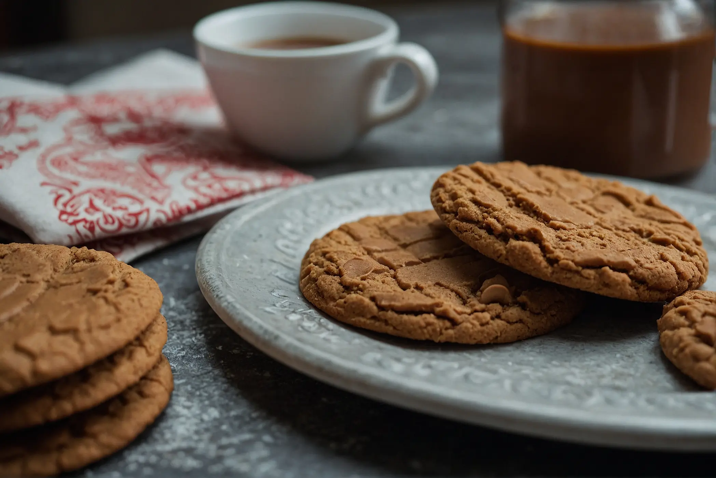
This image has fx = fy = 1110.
the cookie at (427, 285) major axis length (cm) = 8.3
the mug handle major axis length (cm) = 4.1
the mug handle aperture needed (cm) = 2.7
viewer distance to the cookie at (427, 285) (cm) = 33.2
sensor-to-mug handle distance (cm) = 46.2
